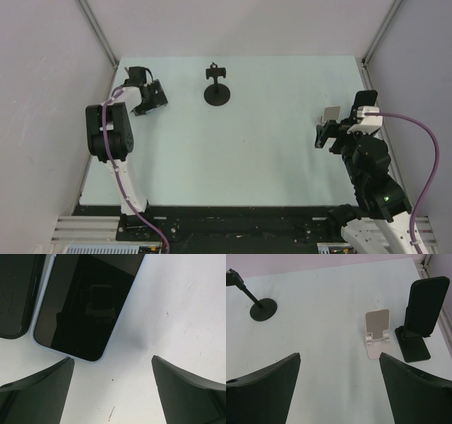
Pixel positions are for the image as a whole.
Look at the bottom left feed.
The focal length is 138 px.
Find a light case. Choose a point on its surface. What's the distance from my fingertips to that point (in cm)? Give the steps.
Where the fingertips would meet: pixel (112, 356), depth: about 14.9 cm
Light case: pixel (83, 307), depth: about 12.8 cm
Forward = object depth - fingertip depth = 12.8 - 14.9 = -2.1 cm
Right of the fingertips: about -2.7 cm
Down from the fingertips: about -4.8 cm
Distance = sqrt(forward^2 + right^2 + down^2) = sqrt((-2.1)^2 + (-2.7)^2 + (-4.8)^2) = 5.9 cm
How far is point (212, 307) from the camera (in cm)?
15.5
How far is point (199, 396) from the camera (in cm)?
6.5
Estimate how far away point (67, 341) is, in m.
0.136
